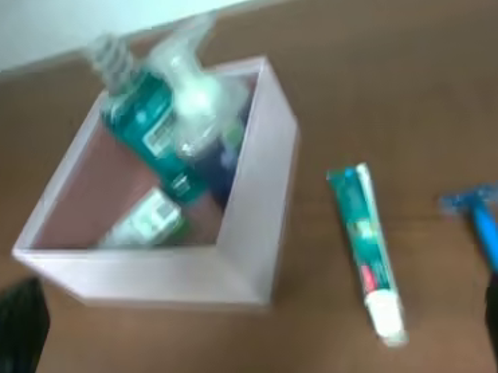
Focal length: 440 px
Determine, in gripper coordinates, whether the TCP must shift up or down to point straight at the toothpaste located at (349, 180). down
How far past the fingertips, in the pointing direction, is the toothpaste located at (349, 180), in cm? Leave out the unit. 25.2
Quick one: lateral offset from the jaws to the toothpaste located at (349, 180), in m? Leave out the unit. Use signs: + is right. 0.078
